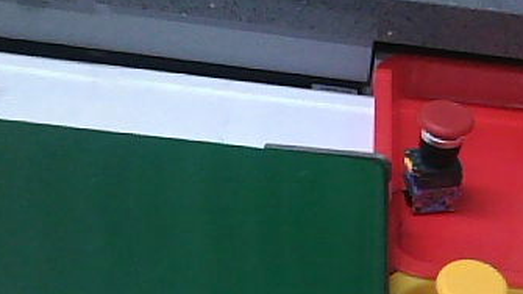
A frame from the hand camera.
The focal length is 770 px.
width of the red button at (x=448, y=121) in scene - 3.6cm.
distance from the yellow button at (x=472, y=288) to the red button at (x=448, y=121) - 14.6cm.
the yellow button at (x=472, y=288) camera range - 39.6cm.
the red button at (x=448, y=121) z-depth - 50.2cm.
